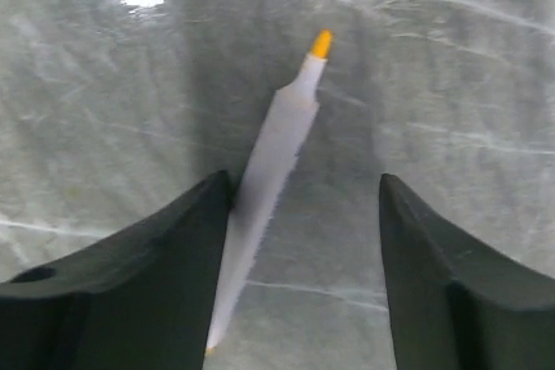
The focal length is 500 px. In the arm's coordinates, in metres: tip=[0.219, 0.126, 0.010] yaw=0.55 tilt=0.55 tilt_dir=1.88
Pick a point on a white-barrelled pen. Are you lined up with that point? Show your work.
White-barrelled pen: at (292, 113)
Where the gripper would land: (301, 176)
Gap right in the picture ≈ -0.003 m
Gap up in the picture ≈ 0.020 m
Picture right, in the arm's axes = (cos(yaw), sin(yaw)) = (cos(0.55), sin(0.55)) = (0.853, 0.523)
Picture up, in the arm's axes = (-sin(yaw), cos(yaw)) = (-0.523, 0.853)
Move = gap right * picture right + gap up * picture up = -0.003 * (0.853, 0.523) + 0.020 * (-0.523, 0.853) = (-0.013, 0.015) m
Target = tip + move = (0.219, 0.126) + (-0.013, 0.015) = (0.206, 0.141) m
Length of the move = sqrt((-0.013)^2 + 0.015^2) = 0.01985 m
Lined up (within 0.02 m)? 0.01985 < 0.02, so yes
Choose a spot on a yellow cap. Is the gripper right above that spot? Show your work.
Yellow cap: at (320, 46)
Where the gripper would land: (301, 176)
Gap right in the picture ≈ 0.006 m
Gap up in the picture ≈ 0.040 m
Picture right, in the arm's axes = (cos(yaw), sin(yaw)) = (cos(0.55), sin(0.55)) = (0.853, 0.523)
Picture up, in the arm's axes = (-sin(yaw), cos(yaw)) = (-0.523, 0.853)
Move = gap right * picture right + gap up * picture up = 0.006 * (0.853, 0.523) + 0.040 * (-0.523, 0.853) = (-0.016, 0.037) m
Target = tip + move = (0.219, 0.126) + (-0.016, 0.037) = (0.203, 0.163) m
Length of the move = sqrt((-0.016)^2 + 0.037^2) = 0.040 m
Lined up (within 0.02 m)? 0.040 >= 0.02, so no
